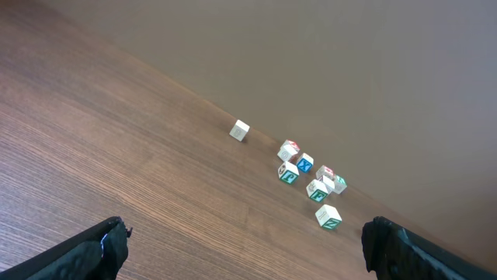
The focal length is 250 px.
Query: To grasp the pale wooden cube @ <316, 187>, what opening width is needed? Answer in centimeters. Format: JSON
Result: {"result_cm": 4.0}
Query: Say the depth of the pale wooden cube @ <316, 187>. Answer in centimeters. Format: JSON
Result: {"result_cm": 51.2}
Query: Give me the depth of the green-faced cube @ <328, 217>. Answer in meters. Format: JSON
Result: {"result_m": 0.450}
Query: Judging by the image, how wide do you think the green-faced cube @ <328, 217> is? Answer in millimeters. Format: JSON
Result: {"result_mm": 40}
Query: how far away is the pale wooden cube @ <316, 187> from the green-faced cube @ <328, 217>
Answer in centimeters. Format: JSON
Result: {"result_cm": 7.5}
